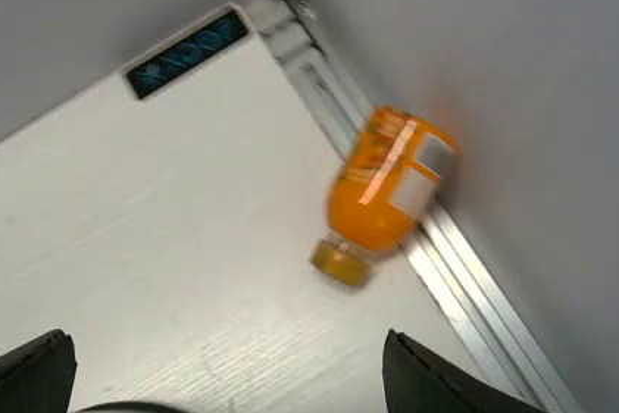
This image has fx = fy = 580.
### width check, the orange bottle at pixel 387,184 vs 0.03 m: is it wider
Yes

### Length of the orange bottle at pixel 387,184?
Around 0.117 m

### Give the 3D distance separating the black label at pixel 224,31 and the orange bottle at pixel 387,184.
Around 0.214 m

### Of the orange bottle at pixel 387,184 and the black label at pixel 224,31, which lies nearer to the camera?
The orange bottle

